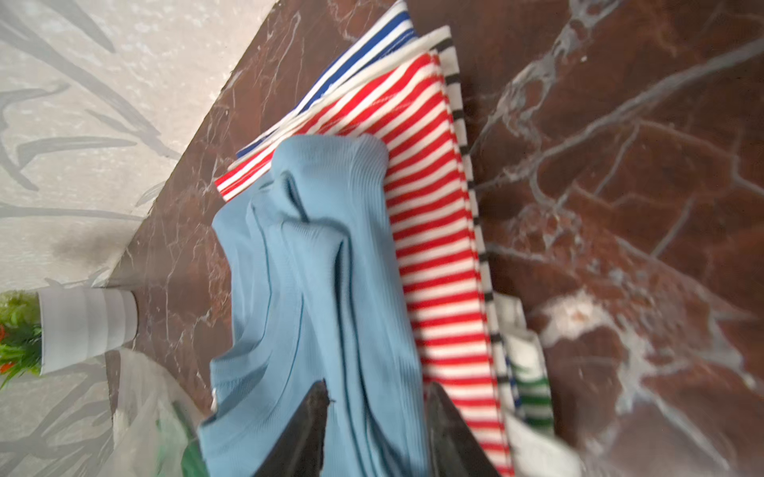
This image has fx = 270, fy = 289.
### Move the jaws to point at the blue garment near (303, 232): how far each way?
4.0 cm left, 2.4 cm up.

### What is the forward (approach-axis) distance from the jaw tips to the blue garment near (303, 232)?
7.4 cm.

